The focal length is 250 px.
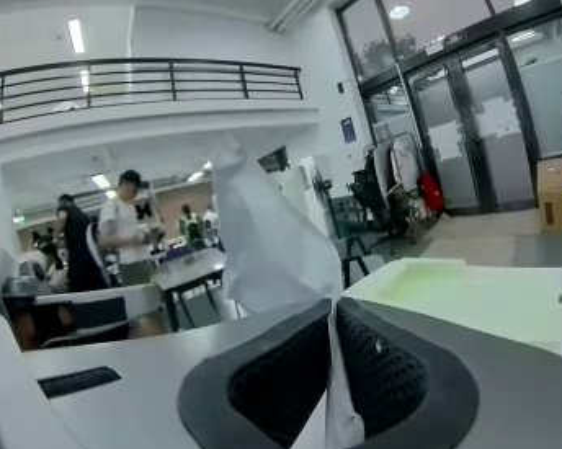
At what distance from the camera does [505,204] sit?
8.701 feet

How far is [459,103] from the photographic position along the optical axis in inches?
106.72

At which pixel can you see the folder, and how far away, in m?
(471, 299), 0.573 m

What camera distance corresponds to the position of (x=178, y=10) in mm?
3570

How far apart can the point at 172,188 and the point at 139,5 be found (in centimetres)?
457.1

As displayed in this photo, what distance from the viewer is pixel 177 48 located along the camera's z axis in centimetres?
365.6

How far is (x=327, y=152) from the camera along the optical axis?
486.4 cm

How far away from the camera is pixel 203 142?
14.696ft

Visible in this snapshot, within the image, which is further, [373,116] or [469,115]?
[373,116]

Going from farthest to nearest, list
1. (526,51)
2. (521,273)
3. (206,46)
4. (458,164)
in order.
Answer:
(206,46) > (458,164) > (526,51) > (521,273)

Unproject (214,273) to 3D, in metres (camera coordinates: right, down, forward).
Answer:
(-0.488, 0.364, 1.867)

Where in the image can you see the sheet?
(263, 231)

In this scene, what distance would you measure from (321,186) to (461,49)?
309.1 cm

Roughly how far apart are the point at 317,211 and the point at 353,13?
4116mm

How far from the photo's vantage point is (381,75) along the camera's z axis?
139.94 inches

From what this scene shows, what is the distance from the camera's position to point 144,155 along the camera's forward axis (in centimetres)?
427.0

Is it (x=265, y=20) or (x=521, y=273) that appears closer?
(x=521, y=273)

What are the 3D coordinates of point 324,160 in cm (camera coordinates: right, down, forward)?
(88.4, -132.3, 497.5)

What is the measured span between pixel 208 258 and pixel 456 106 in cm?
383.2
